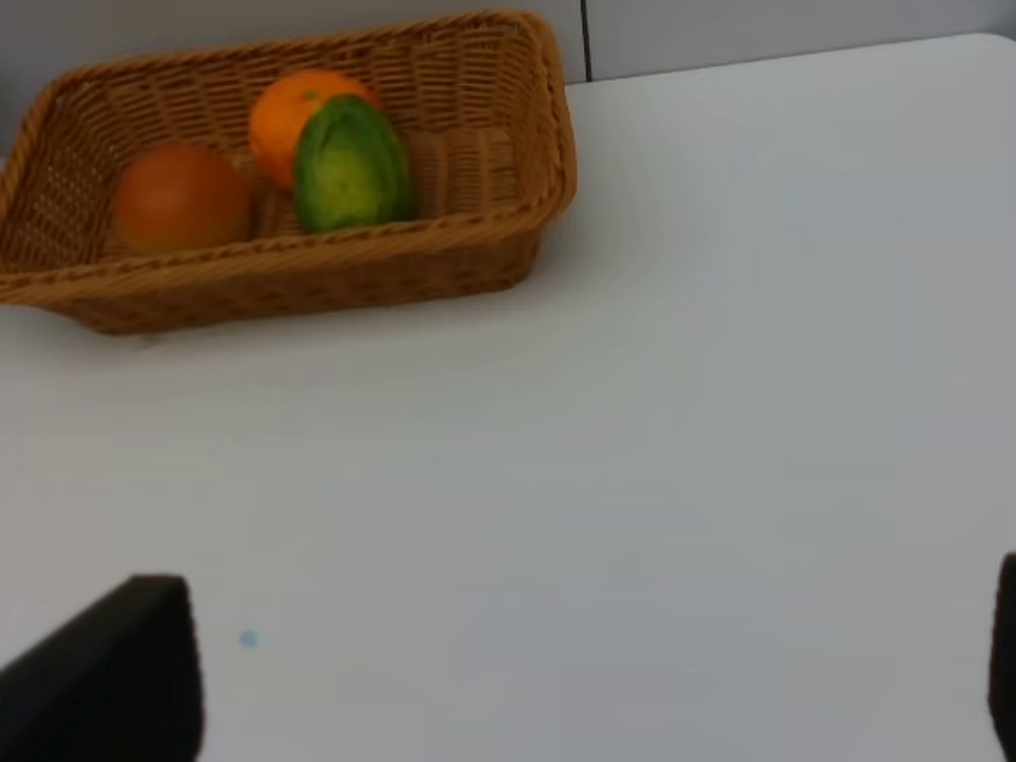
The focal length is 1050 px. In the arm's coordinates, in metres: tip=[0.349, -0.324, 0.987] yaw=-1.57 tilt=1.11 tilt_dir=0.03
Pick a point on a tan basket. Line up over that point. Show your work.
Tan basket: pixel (313, 256)
Spot straight below the gripper: below the image
Gap right in the image ~ -0.134 m
Gap up in the image ~ 0.301 m
Image right, in the arm's axes = (cos(yaw), sin(yaw)) = (cos(-1.57), sin(-1.57)) = (0.001, -1.000)
Image up, in the arm's axes = (-sin(yaw), cos(yaw)) = (1.000, 0.001)
Move = gap right * image right + gap up * image up = -0.134 * (0.001, -1.000) + 0.301 * (1.000, 0.001) = (0.301, 0.134) m
Target = tip + move = (0.349, -0.324) + (0.301, 0.134) = (0.650, -0.190) m
Distance to move = sqrt(0.301**2 + 0.134**2) = 0.329 m
Lined up already (within 0.02 m)? 0.329 >= 0.02, so no
